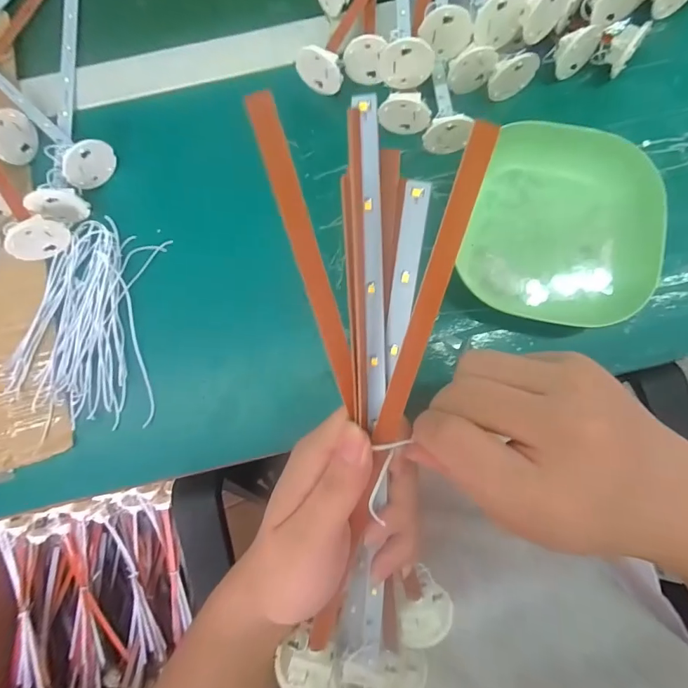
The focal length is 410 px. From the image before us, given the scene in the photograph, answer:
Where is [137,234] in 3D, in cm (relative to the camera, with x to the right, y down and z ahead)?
(-16.2, -8.8, 32.4)

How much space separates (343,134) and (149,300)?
8.13 inches

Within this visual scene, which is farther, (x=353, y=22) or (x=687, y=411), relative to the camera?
(x=687, y=411)

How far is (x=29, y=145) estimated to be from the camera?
323 millimetres

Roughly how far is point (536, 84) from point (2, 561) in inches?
48.25

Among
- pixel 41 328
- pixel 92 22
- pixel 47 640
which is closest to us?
pixel 41 328

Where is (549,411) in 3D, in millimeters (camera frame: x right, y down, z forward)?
(81, 26, 163)

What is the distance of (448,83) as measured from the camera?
301mm

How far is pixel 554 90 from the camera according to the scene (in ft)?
1.043

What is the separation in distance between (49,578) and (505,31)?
120.7 cm

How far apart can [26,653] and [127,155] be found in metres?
1.023

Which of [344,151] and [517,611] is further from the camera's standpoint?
[344,151]

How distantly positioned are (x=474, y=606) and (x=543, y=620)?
46 mm

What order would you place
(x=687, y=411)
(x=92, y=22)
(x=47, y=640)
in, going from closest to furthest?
(x=92, y=22)
(x=687, y=411)
(x=47, y=640)

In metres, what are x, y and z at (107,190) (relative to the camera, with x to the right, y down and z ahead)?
(-0.186, -0.123, 0.324)

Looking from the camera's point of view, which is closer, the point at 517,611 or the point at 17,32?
the point at 517,611

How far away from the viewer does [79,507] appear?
84.5cm

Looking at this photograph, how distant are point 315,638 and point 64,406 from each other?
232 millimetres

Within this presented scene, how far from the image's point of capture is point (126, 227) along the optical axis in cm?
32.3

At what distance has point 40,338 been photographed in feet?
1.023

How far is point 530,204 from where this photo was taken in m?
0.307

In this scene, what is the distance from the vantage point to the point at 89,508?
843mm

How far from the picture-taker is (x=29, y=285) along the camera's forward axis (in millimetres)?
344
